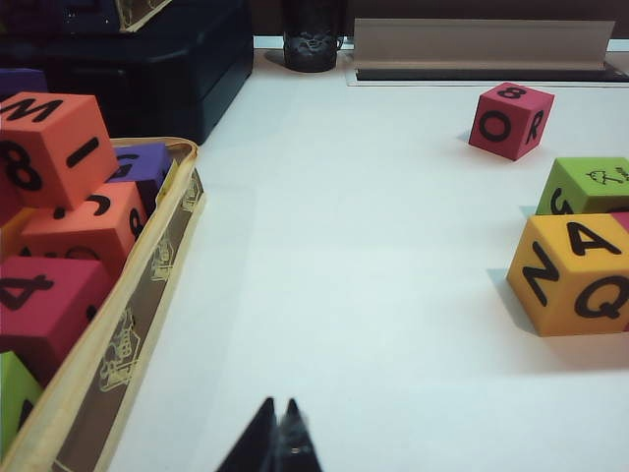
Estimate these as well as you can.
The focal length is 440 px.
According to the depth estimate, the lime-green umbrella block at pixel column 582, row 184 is 29.6 centimetres from the camera.
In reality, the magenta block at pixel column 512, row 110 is 6.7 centimetres wide.
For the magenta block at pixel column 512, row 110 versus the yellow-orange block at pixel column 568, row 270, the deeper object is the magenta block.
